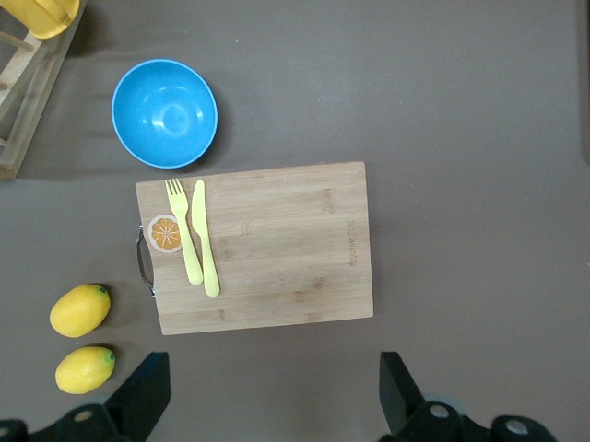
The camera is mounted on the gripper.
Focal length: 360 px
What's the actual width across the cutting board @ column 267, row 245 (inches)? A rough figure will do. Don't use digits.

Thirteen inches.

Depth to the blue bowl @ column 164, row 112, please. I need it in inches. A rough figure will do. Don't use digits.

Nineteen inches.

